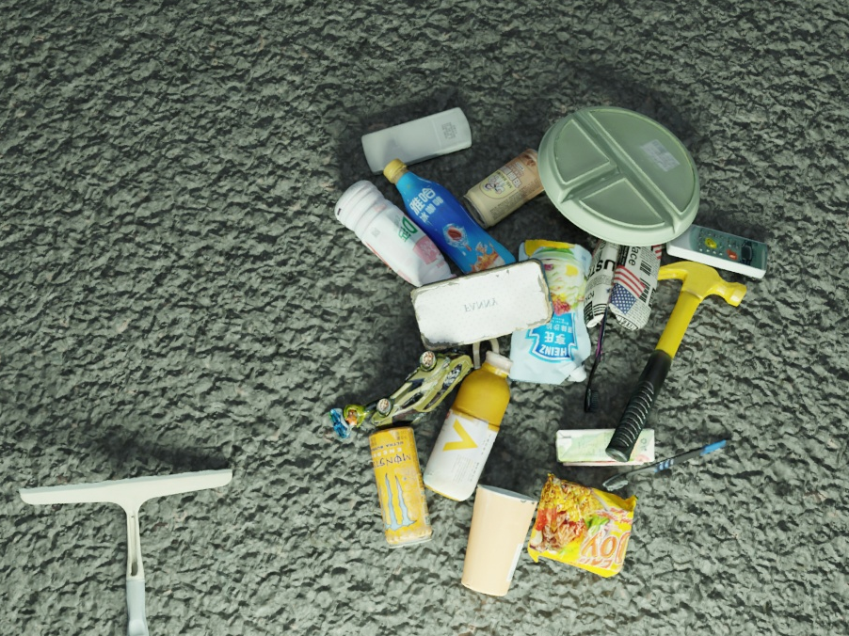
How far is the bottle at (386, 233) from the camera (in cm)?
114.8
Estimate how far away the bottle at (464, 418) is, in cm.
109.5
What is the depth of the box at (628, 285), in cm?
113.0
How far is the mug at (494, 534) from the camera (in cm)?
107.6
